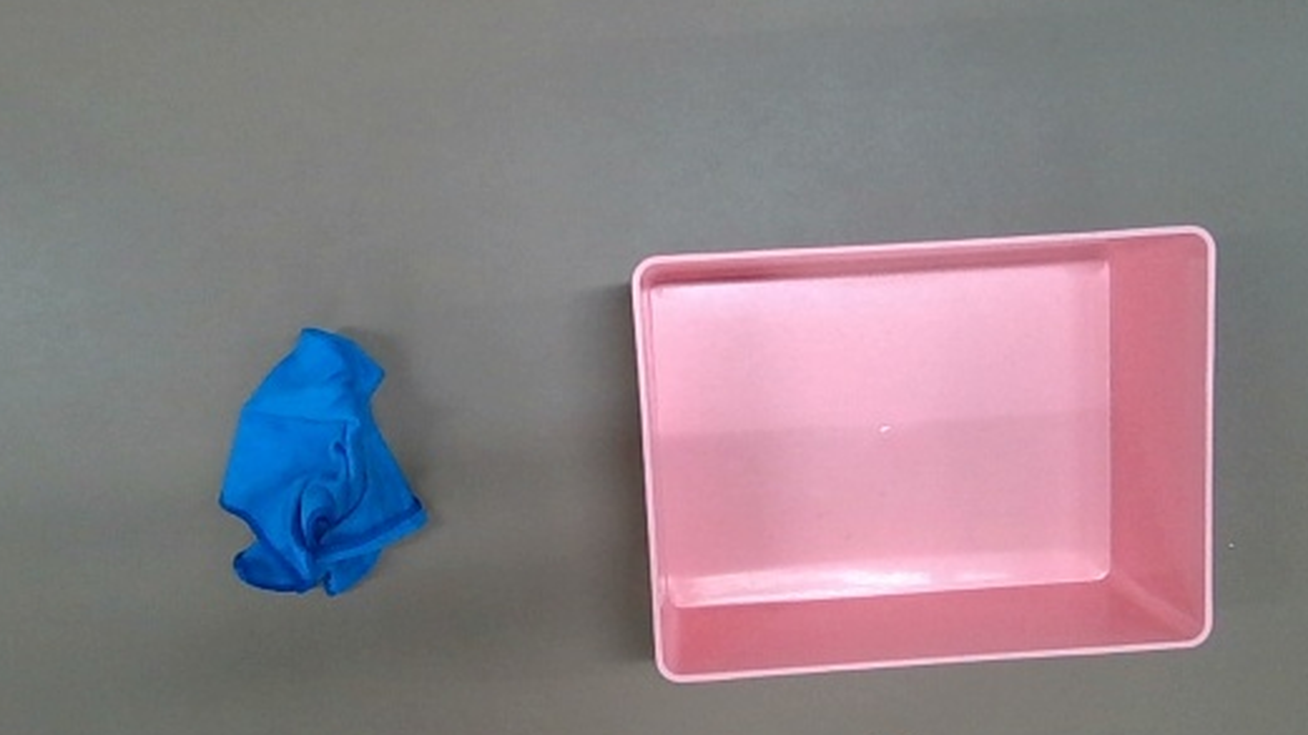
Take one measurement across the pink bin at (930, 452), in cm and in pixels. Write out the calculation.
Actual size ≈ 33.5 cm
Edges: (645, 470), (1212, 438)
Apparent size = √((1212 − 645)² + (470 − 438)²) = 568 px
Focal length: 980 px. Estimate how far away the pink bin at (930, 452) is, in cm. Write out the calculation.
Depth = focal length × actual size / apparent size = 980 × 33.5 / 568 = 57.8 cm
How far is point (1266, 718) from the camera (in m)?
0.662
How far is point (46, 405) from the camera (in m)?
0.628
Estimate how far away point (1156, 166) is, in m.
0.612
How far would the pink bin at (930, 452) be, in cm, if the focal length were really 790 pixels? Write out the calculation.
Depth = focal length × actual size / apparent size = 790 × 33.5 / 568 = 46.6 cm
